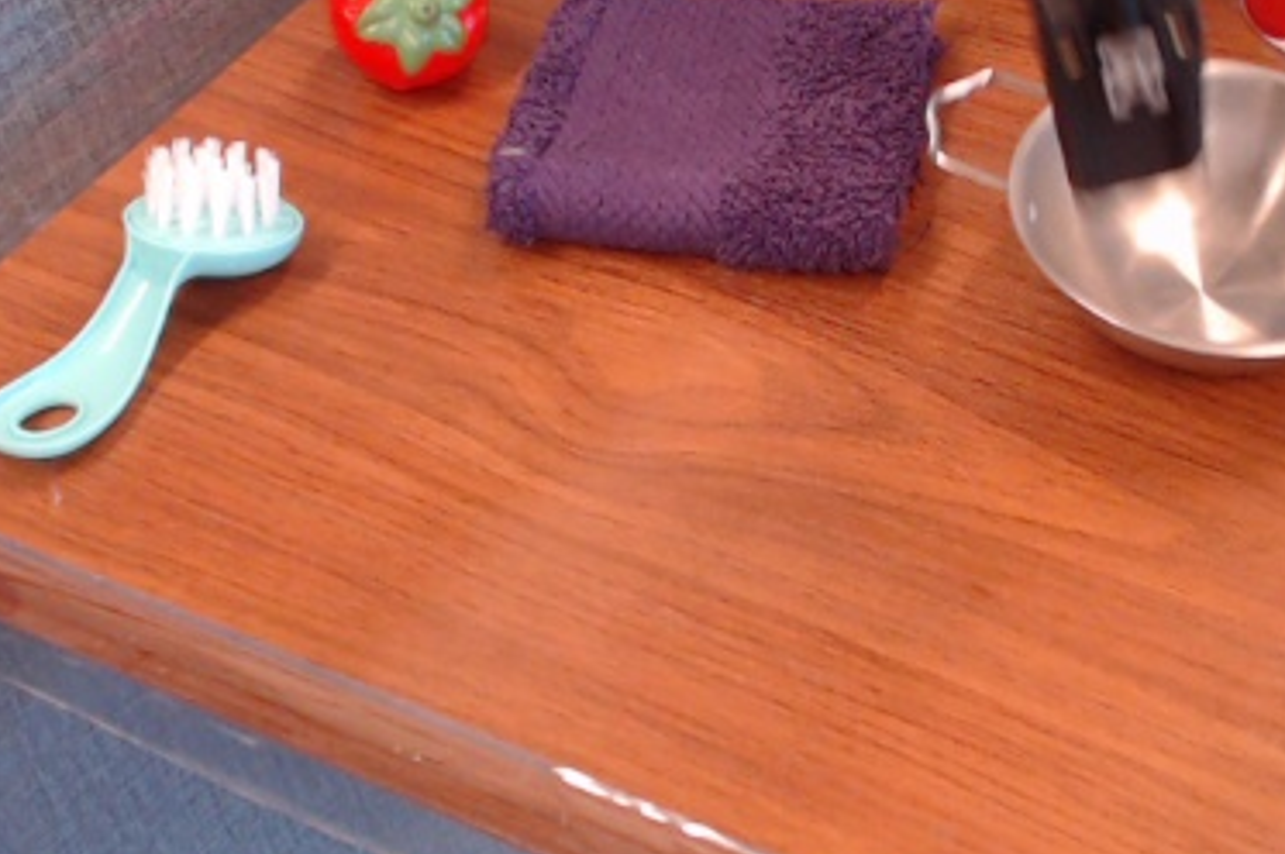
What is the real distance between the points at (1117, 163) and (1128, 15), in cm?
4.3
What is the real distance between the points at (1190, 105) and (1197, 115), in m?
0.003
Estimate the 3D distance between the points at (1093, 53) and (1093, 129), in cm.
2.3
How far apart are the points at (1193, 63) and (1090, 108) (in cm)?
2.1
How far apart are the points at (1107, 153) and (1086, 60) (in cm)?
2.7
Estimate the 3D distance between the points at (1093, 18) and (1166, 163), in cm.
4.1
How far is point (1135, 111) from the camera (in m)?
0.40
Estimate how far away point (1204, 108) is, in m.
0.39
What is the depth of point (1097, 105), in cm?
39.9
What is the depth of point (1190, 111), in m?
0.39
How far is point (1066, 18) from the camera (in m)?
0.38
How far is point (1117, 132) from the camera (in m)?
0.40
